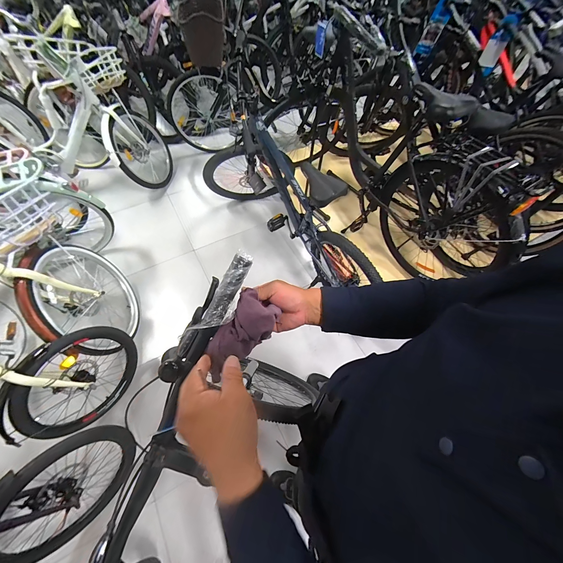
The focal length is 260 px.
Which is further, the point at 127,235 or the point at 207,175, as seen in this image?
the point at 127,235

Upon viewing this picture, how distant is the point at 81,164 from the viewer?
201.9 centimetres

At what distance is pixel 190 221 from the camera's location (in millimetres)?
1936

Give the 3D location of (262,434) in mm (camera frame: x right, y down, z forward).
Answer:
(-91, 729, 1253)

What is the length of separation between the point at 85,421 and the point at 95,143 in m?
1.981

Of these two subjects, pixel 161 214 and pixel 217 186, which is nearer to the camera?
pixel 217 186

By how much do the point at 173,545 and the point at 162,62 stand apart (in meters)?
3.034

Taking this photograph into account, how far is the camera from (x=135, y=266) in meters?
1.745

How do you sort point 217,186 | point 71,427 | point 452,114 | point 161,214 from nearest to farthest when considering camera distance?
point 452,114 → point 71,427 → point 217,186 → point 161,214

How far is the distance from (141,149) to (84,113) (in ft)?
1.152

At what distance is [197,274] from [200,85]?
1571mm

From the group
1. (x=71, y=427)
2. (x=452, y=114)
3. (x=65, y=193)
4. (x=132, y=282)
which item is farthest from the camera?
(x=132, y=282)

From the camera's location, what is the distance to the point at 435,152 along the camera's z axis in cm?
109.1

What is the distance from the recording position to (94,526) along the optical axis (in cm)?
105.7

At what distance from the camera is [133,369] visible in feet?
4.335

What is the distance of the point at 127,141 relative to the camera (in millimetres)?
1777

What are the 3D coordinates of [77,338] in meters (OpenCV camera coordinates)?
(-0.827, 0.233, 1.069)

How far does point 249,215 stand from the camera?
6.514ft

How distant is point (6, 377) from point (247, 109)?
136.5 centimetres

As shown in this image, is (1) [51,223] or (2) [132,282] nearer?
(1) [51,223]

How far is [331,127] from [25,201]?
1.766 meters

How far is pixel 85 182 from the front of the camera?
1.991 meters

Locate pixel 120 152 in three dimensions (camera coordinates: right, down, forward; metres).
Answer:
(-1.057, -0.842, 1.722)
